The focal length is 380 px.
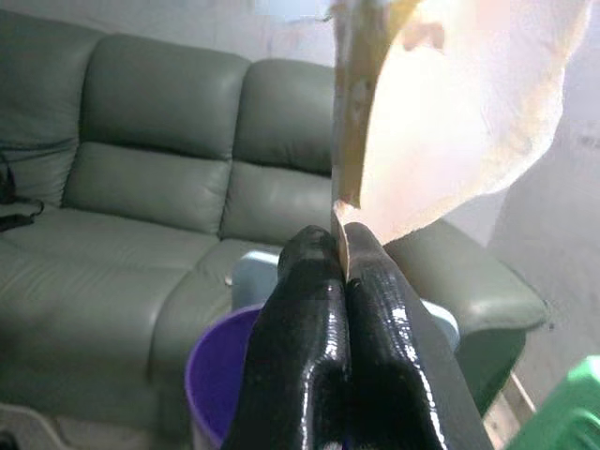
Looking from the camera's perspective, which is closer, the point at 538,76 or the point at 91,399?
the point at 538,76

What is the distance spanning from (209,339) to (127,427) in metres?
0.575

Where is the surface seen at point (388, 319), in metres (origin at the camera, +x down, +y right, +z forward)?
(0.016, 0.014, 0.060)

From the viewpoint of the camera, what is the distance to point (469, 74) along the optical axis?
137 mm

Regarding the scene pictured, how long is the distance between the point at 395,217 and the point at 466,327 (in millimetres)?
742

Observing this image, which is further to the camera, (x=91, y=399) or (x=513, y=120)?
(x=91, y=399)

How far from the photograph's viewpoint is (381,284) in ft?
0.217

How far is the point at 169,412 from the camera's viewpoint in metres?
0.841

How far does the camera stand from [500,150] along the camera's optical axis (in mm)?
156

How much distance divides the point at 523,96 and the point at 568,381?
0.677 m

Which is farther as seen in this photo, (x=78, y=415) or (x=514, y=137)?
(x=78, y=415)

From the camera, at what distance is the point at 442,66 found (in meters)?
0.135

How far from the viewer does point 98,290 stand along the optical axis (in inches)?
32.67

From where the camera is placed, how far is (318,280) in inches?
2.62

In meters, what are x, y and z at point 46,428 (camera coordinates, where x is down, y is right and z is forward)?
(0.486, -0.582, 0.884)

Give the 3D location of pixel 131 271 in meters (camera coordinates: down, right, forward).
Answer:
(0.124, -0.396, 0.904)

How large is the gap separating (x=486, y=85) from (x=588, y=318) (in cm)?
117.2

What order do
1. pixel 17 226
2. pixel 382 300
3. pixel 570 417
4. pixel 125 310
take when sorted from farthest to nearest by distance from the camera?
pixel 17 226
pixel 125 310
pixel 570 417
pixel 382 300

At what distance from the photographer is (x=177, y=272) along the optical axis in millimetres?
934

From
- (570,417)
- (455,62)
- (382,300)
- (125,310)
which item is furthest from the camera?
(125,310)

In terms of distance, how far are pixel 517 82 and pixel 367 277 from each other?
114 millimetres

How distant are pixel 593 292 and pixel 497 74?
115.7 cm

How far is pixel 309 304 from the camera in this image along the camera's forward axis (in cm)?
6.2
